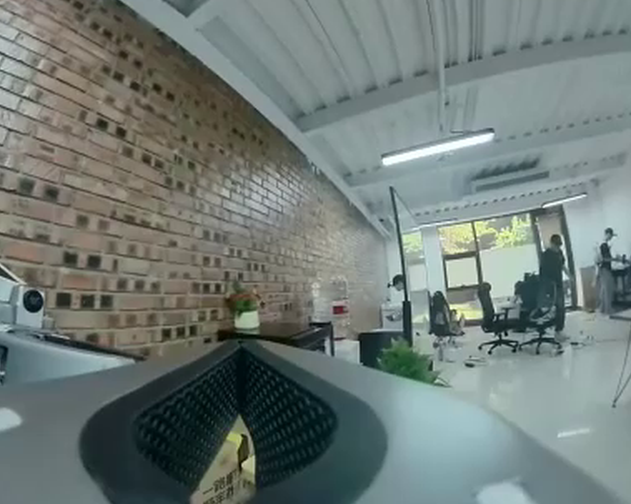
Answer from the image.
3D dist pixel column 62, row 143 to pixel column 115, row 345 (centimeters): 69.0
camera range to pixel column 62, row 143 (centimeters): 47.9
farthest of pixel column 405, row 55 and pixel column 188, row 265: pixel column 405, row 55
pixel column 115, row 345 z distance from camera (centimeters): 63.9
closer: pixel column 40, row 102 or pixel column 172, row 143: pixel column 40, row 102
